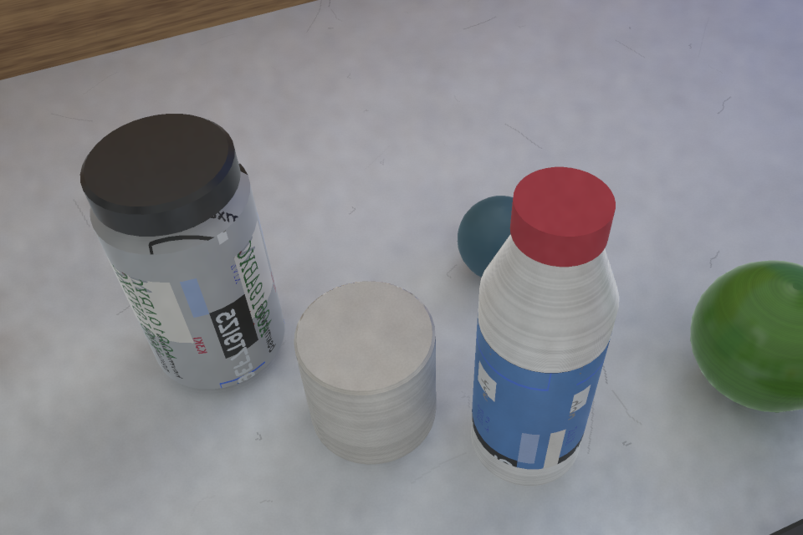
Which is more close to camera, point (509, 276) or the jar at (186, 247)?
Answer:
Point (509, 276), it seems.
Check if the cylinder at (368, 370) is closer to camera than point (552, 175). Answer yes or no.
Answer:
no
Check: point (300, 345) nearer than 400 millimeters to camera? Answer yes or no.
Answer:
yes
